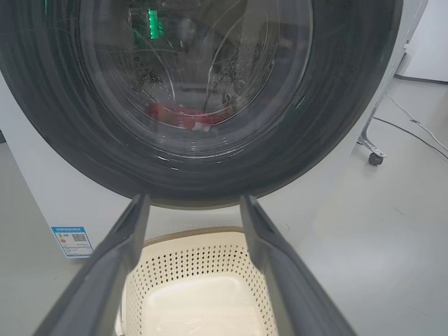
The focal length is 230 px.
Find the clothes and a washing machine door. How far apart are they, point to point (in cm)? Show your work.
Clothes: at (179, 115), depth ≈ 40.9 cm
Washing machine door: at (39, 117), depth ≈ 27.4 cm
Gap across the image ≈ 16.5 cm
Depth gap = 40.9 - 27.4 = 13.5 cm
Total distance = √(gap across the image² + depth gap²) = √(16.5² + 13.5²) = 21.3 cm
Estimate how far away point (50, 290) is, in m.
0.465
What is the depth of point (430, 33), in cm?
212.6
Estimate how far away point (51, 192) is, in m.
0.386
